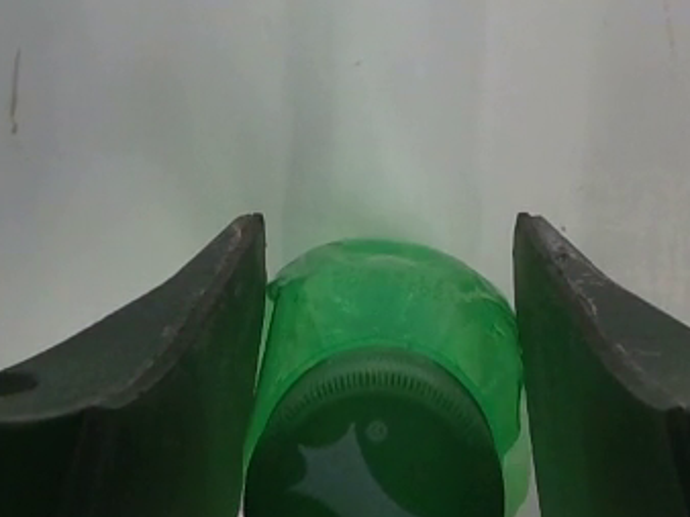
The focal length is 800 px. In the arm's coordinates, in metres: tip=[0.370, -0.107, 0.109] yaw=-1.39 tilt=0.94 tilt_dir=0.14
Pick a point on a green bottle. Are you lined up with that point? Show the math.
Green bottle: at (388, 450)
Where the gripper would land if it went straight down: (378, 220)
Gap right in the picture: about -0.003 m
Gap up in the picture: about -0.025 m
Picture right, in the arm's axes = (cos(yaw), sin(yaw)) = (cos(-1.39), sin(-1.39)) = (0.180, -0.984)
Picture up, in the arm's axes = (-sin(yaw), cos(yaw)) = (0.984, 0.180)
Move = gap right * picture right + gap up * picture up = -0.003 * (0.180, -0.984) + (-0.025) * (0.984, 0.180) = (-0.025, -0.002) m
New position = tip + move = (0.370, -0.107) + (-0.025, -0.002) = (0.345, -0.109) m
Distance to move = sqrt((-0.025)^2 + (-0.002)^2) = 0.025 m
Lined up (within 0.02 m)? 0.025 >= 0.02, so no
